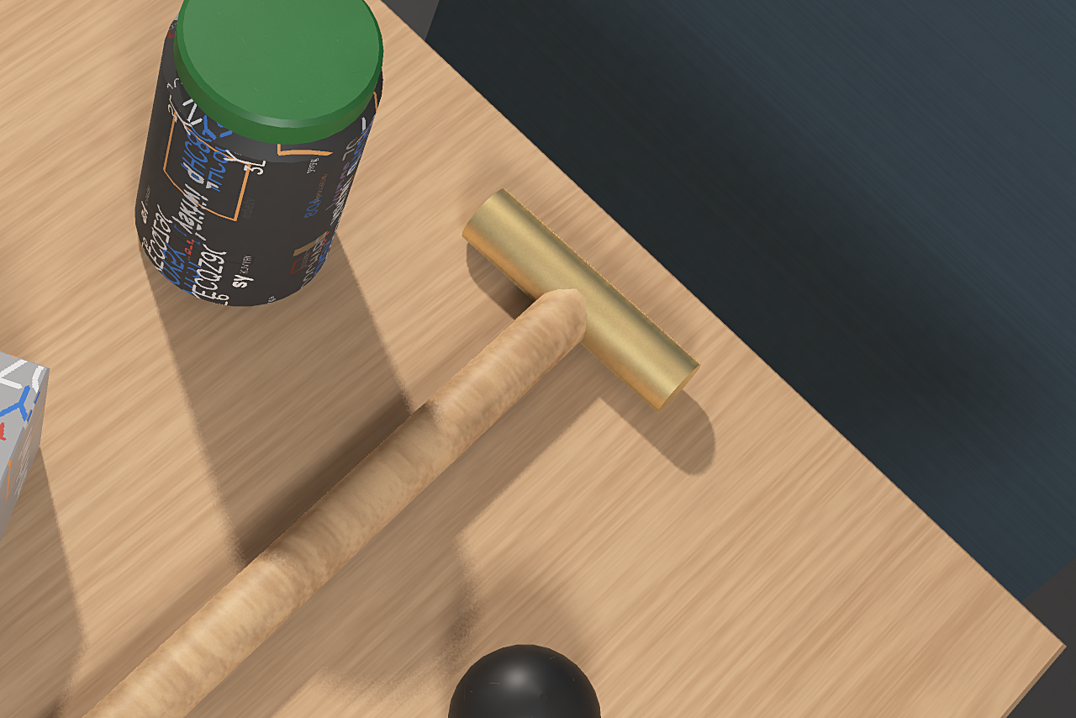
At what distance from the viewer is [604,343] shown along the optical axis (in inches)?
35.49

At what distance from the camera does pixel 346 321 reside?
0.90 m

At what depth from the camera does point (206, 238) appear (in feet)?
2.76

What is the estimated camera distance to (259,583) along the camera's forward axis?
2.660 ft

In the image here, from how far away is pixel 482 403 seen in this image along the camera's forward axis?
2.852ft

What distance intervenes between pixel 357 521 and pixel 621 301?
0.496 ft

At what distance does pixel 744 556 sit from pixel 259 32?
0.948ft

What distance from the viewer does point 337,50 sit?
792mm

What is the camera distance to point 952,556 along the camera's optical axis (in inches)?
36.22

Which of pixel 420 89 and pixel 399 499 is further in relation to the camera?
pixel 420 89

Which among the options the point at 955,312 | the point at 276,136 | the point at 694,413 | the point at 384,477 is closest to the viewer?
the point at 276,136

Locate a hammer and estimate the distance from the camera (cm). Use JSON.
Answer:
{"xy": [415, 452], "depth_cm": 85.1}

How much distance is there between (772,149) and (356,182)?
0.41m

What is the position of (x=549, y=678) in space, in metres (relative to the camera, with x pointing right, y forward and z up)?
(0.004, 0.790, -0.114)

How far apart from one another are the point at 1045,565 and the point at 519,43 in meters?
0.46

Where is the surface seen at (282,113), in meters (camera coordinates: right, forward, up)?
(-0.090, 0.775, 0.086)

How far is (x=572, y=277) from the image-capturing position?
90.4cm

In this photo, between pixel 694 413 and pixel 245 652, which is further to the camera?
pixel 694 413
